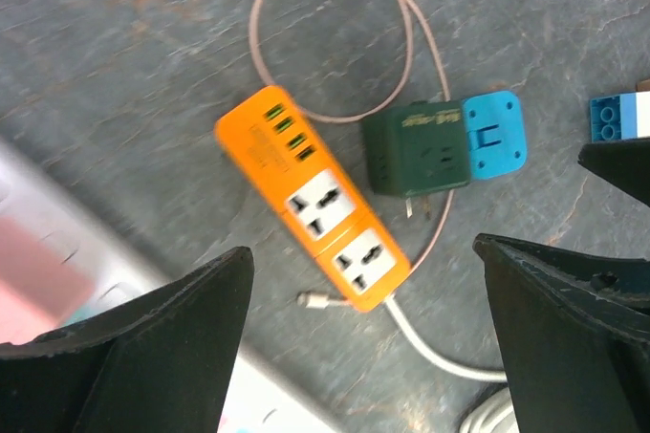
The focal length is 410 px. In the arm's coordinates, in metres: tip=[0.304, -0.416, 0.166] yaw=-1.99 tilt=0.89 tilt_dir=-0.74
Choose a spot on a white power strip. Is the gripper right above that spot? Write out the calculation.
White power strip: at (7, 188)
Where the gripper would land: (300, 224)
Error right in the image ≈ -0.150 m
Error up in the image ≈ 0.024 m
Image right, in the arm's axes = (cos(yaw), sin(yaw)) = (cos(-1.99), sin(-1.99)) = (-0.407, -0.913)
Image up, in the arm's axes = (-sin(yaw), cos(yaw)) = (0.913, -0.407)
Move = error right * image right + error up * image up = -0.150 * (-0.407, -0.913) + 0.024 * (0.913, -0.407) = (0.083, 0.127) m
Goal = tip + move = (0.304, -0.416) + (0.083, 0.127) = (0.387, -0.289) m
Distance to move = sqrt(0.083^2 + 0.127^2) = 0.152 m
Lined up (within 0.02 m)? 0.152 >= 0.02, so no
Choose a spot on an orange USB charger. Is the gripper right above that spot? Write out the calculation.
Orange USB charger: at (269, 139)
Where the gripper would land: (300, 224)
Error right in the image ≈ -0.019 m
Error up in the image ≈ 0.053 m
Image right, in the arm's axes = (cos(yaw), sin(yaw)) = (cos(-1.99), sin(-1.99)) = (-0.407, -0.913)
Image up, in the arm's axes = (-sin(yaw), cos(yaw)) = (0.913, -0.407)
Move = error right * image right + error up * image up = -0.019 * (-0.407, -0.913) + 0.053 * (0.913, -0.407) = (0.056, -0.004) m
Goal = tip + move = (0.304, -0.416) + (0.056, -0.004) = (0.360, -0.420) m
Distance to move = sqrt(0.056^2 + (-0.004)^2) = 0.056 m
Lined up (within 0.02 m)? 0.056 >= 0.02, so no
